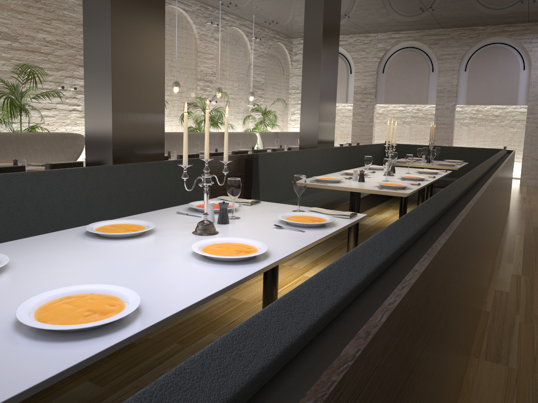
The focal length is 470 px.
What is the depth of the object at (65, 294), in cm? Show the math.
Edge pixels: (15, 313), (139, 301)
Actual size ≈ 34.7 cm
Size in pixels = √((139 − 15)² + (313 − 301)²) = 125 px
Distance = focal length × actual size ÷ size in pixels = 470 × 34.7 ÷ 125 = 130.5 cm
